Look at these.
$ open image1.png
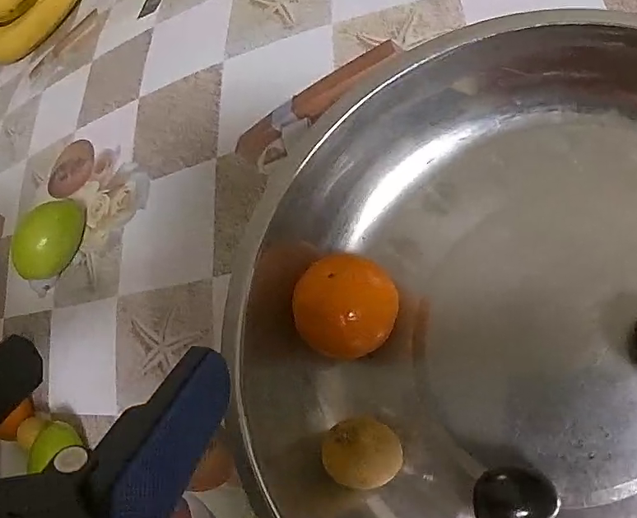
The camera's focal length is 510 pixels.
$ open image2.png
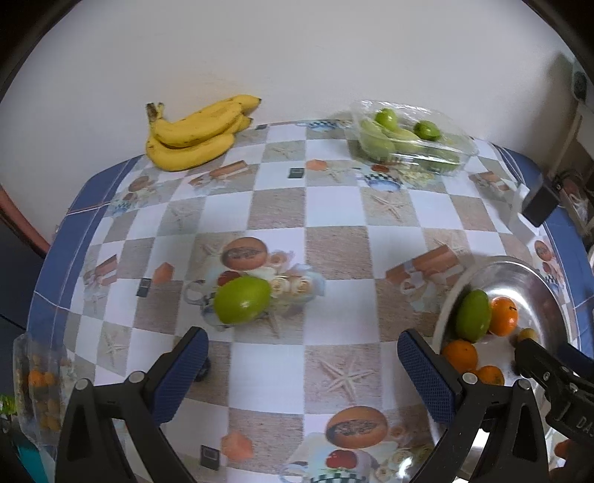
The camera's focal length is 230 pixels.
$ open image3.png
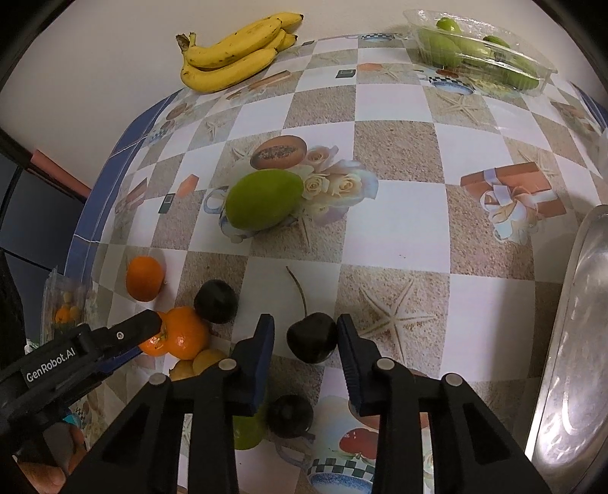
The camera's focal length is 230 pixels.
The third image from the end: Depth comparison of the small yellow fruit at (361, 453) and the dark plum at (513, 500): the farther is the small yellow fruit.
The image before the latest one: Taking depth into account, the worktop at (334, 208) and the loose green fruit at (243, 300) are 14.3 cm apart.
